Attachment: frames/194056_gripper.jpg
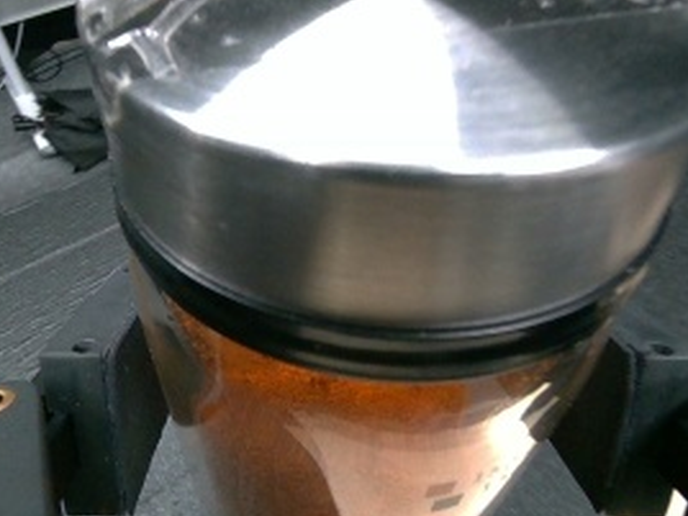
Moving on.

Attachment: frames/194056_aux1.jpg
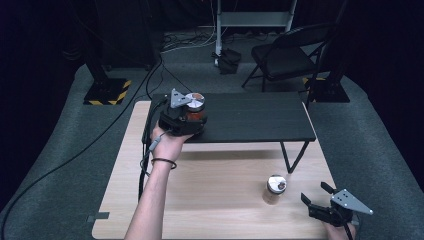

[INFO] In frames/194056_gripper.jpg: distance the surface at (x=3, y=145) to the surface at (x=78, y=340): 204.1 cm
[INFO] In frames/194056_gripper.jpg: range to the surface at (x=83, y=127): 173.8 cm
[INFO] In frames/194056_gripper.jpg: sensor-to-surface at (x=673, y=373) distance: 7.6 cm
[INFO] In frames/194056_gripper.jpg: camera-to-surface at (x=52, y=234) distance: 25.5 cm
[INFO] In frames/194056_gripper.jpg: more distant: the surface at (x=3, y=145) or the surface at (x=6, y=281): The surface at (x=3, y=145)
